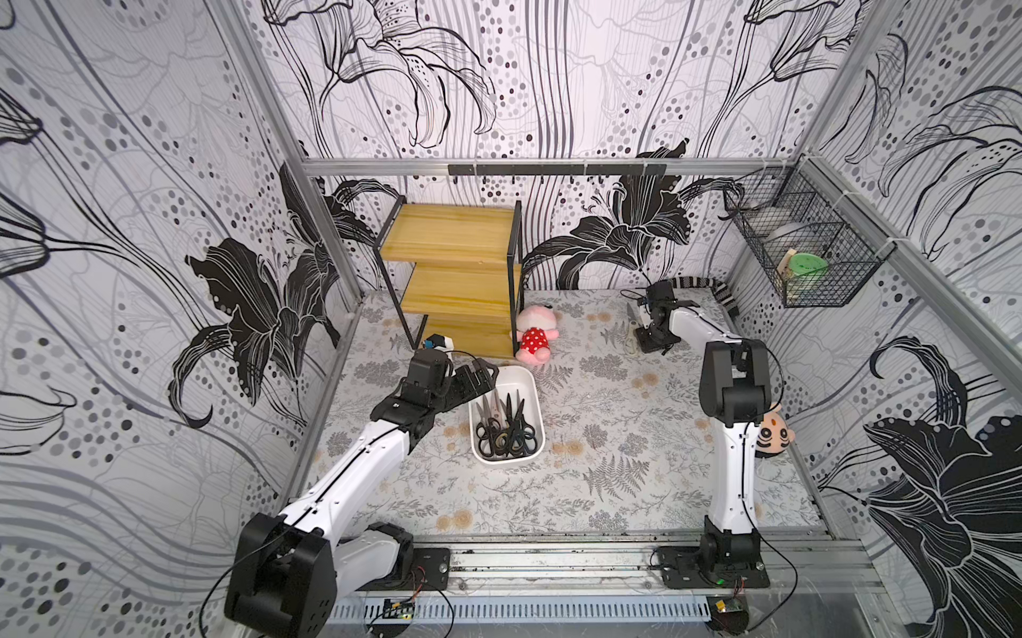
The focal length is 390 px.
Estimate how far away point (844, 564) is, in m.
0.758
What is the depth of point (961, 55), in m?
0.607
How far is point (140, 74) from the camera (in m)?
0.558
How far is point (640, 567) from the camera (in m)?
0.761
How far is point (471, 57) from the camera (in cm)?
78.1
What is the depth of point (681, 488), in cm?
85.2
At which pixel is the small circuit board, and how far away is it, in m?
(405, 610), 0.739 m
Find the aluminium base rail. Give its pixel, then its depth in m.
(805, 566), 0.752 m
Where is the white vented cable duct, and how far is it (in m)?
(362, 611), 0.717 m
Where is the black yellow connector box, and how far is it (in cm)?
(727, 613), 72.2 cm
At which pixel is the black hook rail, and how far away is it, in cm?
(453, 169), 92.7 cm
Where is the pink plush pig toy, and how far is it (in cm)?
(536, 324), 107.2 cm
